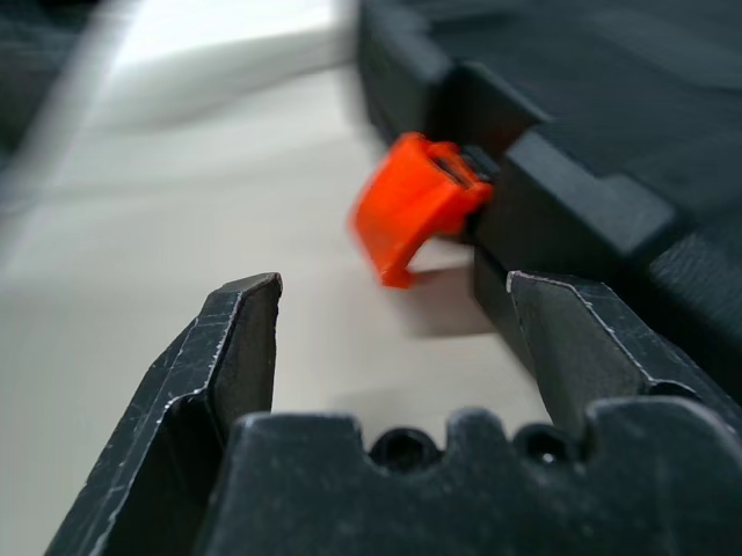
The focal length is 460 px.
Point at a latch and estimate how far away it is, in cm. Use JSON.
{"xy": [417, 214], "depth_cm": 11.1}
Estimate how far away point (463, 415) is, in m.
0.06
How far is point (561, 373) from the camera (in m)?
0.08
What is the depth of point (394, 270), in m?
0.12
